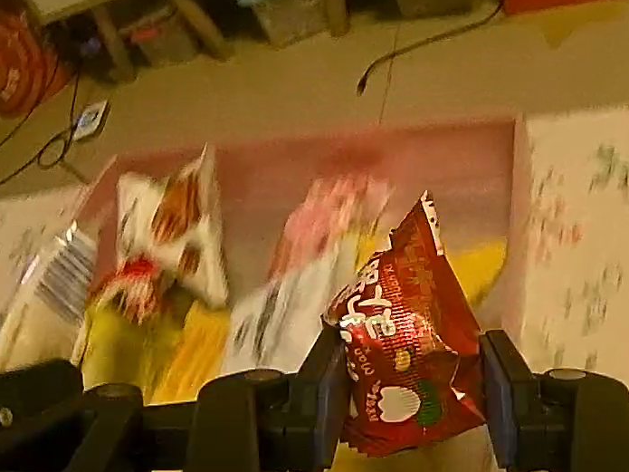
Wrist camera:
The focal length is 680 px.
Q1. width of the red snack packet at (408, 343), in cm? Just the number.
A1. 2.8

